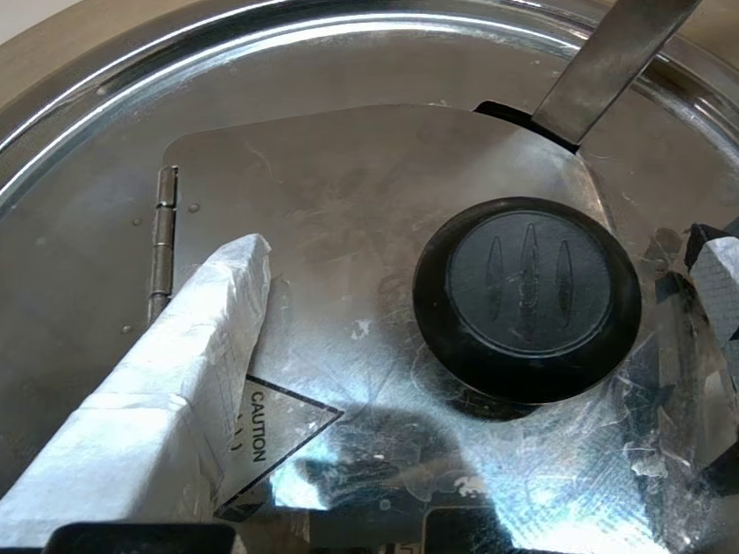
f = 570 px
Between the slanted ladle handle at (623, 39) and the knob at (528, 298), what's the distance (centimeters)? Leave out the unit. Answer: 6.6
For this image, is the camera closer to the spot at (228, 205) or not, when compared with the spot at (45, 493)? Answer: No.
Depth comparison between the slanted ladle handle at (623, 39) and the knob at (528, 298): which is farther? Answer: slanted ladle handle
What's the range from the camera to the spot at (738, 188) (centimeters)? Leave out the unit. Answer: 13.4
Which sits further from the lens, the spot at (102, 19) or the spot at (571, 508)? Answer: spot at (102, 19)
